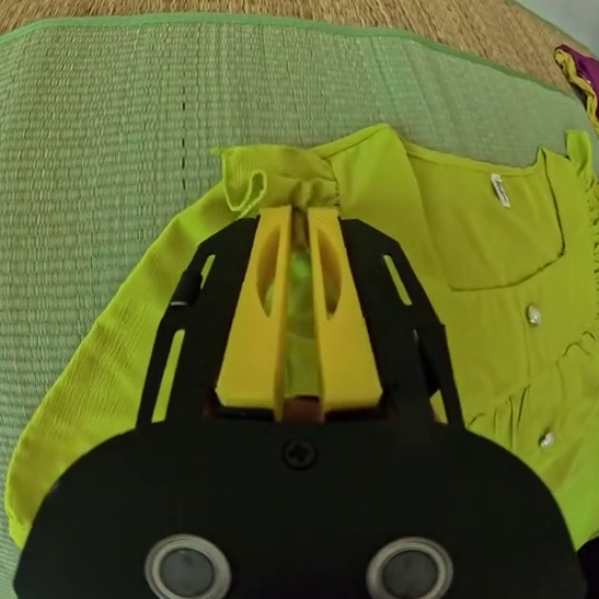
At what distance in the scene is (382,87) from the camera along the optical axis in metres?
0.26

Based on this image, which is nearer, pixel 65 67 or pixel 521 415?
pixel 65 67

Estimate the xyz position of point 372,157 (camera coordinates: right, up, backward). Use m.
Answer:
(0.061, 0.115, -0.231)

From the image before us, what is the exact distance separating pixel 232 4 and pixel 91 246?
0.926ft

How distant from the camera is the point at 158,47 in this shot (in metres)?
0.20

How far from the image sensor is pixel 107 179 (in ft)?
0.63

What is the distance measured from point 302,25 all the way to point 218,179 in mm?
204

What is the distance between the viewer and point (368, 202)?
8.95 inches

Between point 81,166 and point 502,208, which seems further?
point 502,208

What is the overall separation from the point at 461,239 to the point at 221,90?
0.26 m

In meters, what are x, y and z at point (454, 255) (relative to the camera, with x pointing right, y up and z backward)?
(0.142, 0.035, -0.259)

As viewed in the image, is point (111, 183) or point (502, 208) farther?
point (502, 208)

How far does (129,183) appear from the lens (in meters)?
0.20

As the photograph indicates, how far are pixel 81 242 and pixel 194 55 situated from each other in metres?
0.19

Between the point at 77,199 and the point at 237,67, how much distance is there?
0.18 m

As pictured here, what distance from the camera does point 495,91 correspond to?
1.036 feet

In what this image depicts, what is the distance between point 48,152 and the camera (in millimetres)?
176

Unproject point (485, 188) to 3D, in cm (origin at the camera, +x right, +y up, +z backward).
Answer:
(20.1, 10.8, -27.9)

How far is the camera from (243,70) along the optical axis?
0.717 ft

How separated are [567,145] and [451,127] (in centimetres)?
28.1

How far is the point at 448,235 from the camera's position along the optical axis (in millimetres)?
258
